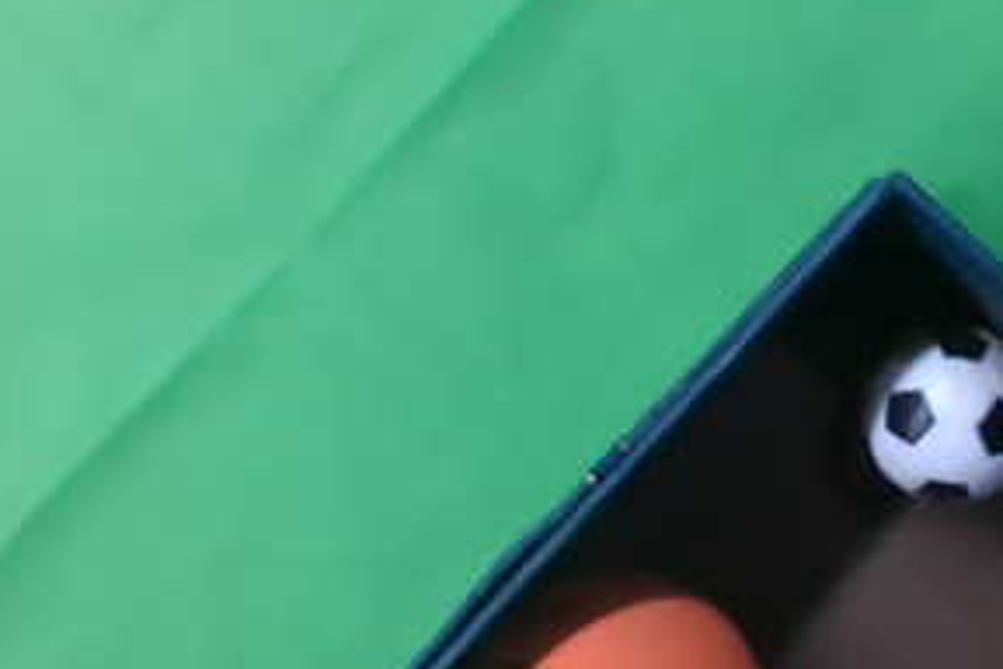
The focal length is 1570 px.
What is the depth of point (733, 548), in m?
0.329
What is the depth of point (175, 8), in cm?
34.4
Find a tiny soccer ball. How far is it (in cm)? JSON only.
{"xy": [955, 395], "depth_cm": 29.3}
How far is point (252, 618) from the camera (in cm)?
33.7
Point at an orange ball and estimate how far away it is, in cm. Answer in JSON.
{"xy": [625, 639], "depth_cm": 27.7}
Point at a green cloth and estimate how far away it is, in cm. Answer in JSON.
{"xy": [245, 81], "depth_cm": 34.3}
